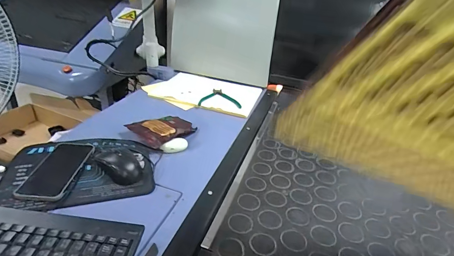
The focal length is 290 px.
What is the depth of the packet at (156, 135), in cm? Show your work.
Edge pixels: (124, 125), (197, 129)
Actual span parallel to the image plane ≈ 18.5 cm
Span in pixels = √((197 - 124)² + (129 - 125)²) = 73 px
Distance from the camera = focal length · actual span / span in pixels = 290 · 18.5 / 73 = 73.5 cm
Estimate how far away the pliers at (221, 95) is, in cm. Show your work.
Edge pixels: (197, 103), (241, 106)
Actual span parallel to the image plane ≈ 13.9 cm
Span in pixels = √((241 - 197)² + (106 - 103)²) = 44 px
Distance from the camera = focal length · actual span / span in pixels = 290 · 13.9 / 44 = 91.6 cm
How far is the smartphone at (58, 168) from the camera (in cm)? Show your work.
Edge pixels: (13, 195), (94, 147)
Actual span parallel to the image plane ≈ 17.7 cm
Span in pixels = √((94 - 13)² + (195 - 147)²) = 94 px
Distance from the camera = focal length · actual span / span in pixels = 290 · 17.7 / 94 = 54.6 cm
